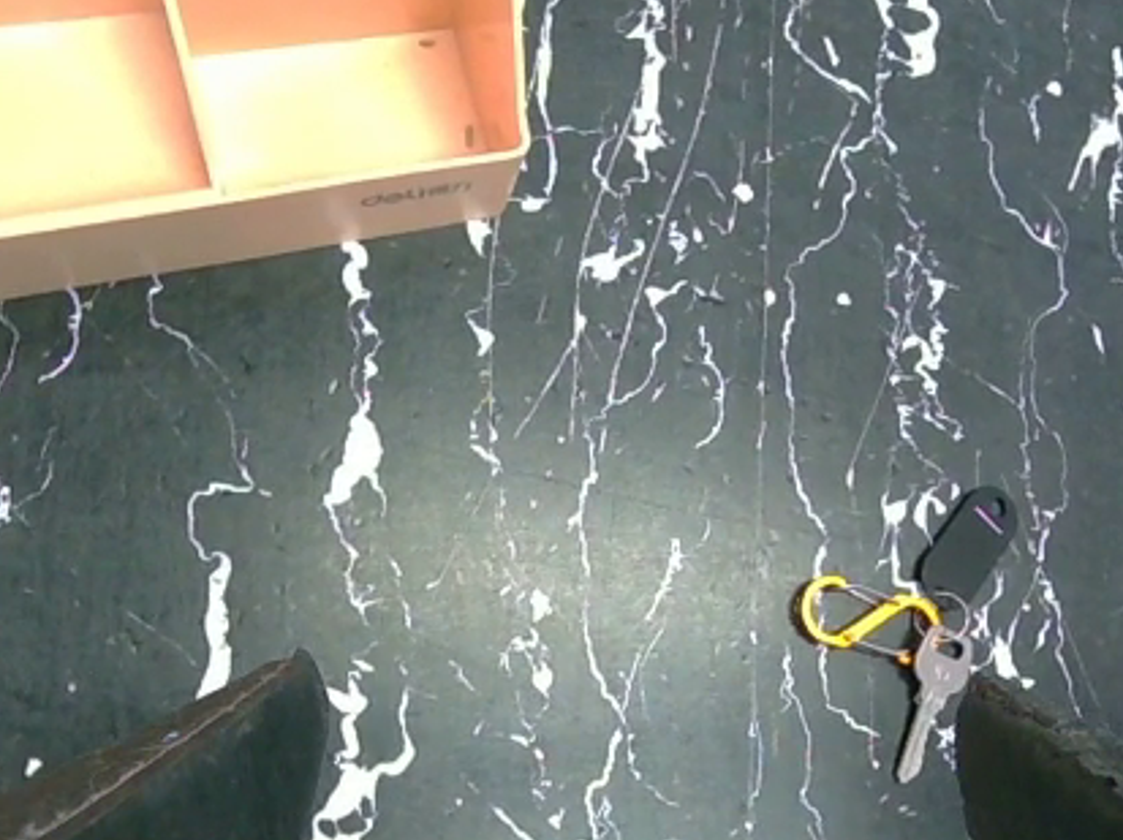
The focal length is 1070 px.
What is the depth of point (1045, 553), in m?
0.373
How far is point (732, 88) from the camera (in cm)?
35.7
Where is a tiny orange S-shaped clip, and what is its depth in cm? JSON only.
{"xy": [887, 604], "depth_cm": 35.1}
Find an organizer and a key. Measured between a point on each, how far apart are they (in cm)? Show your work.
Organizer: at (58, 93), depth ≈ 27.6 cm
Key: at (942, 659), depth ≈ 35.6 cm
Gap in the image plane ≈ 29.7 cm
Depth gap = 35.6 - 27.6 = 8.0 cm
Distance = √(gap in the image plane² + depth gap²) = √(29.7² + 8.0²) = 30.8 cm
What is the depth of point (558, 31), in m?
0.342
